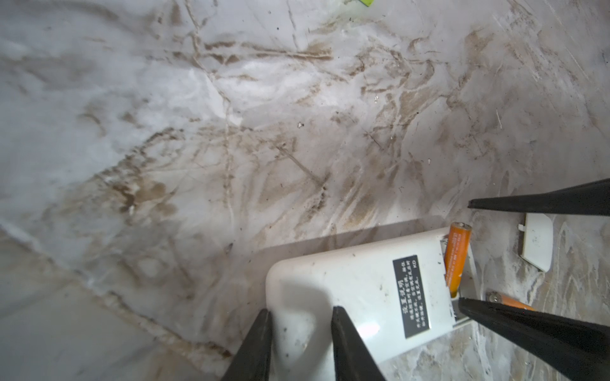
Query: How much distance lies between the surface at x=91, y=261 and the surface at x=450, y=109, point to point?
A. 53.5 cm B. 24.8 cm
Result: B
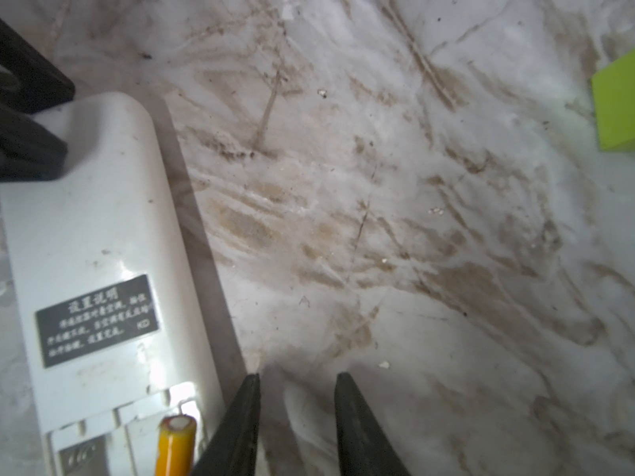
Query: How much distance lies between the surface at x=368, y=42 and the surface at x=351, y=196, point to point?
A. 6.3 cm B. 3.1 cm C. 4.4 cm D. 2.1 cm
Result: A
